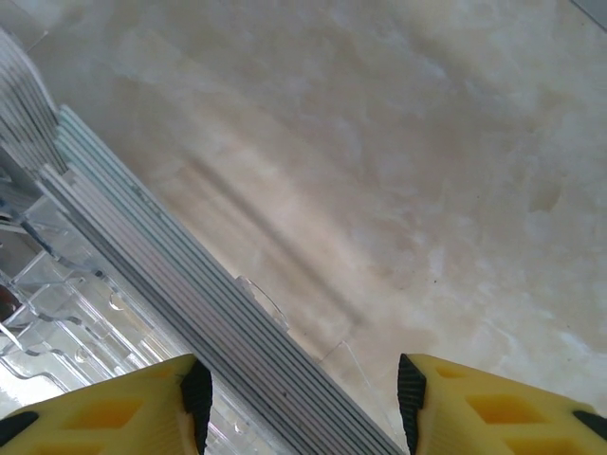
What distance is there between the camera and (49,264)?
6.67 inches

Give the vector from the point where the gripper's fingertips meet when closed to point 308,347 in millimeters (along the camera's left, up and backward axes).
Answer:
(-2, -20, -85)

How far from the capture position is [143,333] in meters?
0.17

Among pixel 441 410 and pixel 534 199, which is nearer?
pixel 441 410

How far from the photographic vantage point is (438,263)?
0.594 feet

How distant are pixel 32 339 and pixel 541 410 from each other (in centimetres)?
19.8

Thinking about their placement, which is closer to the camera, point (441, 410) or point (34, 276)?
point (441, 410)

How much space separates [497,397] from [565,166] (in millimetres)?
161

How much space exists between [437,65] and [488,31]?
1.22 inches

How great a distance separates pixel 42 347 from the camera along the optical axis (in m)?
0.17

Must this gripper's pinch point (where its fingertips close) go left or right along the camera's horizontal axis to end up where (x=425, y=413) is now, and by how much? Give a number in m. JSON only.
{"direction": "right", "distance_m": 0.024}

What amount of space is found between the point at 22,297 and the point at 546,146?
0.848ft

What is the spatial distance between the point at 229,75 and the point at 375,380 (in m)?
0.16

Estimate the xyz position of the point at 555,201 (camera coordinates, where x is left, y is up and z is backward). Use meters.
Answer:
(-0.125, 0.015, -0.184)

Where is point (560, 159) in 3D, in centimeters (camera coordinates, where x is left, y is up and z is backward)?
(-12.7, 3.6, -18.3)

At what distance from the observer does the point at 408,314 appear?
18.1 centimetres

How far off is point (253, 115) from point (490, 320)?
152mm

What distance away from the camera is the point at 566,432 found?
0.187ft

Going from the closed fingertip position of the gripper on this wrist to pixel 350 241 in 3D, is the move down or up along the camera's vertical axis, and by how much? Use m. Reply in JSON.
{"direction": "up", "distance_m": 0.031}

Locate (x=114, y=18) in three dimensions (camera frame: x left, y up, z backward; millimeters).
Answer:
(87, 98, -170)

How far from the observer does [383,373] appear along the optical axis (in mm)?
181

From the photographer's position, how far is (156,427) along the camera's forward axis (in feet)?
0.20

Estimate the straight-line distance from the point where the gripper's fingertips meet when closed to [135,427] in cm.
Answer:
4.4

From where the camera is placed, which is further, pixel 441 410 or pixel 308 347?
pixel 308 347

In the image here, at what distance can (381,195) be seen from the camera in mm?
179
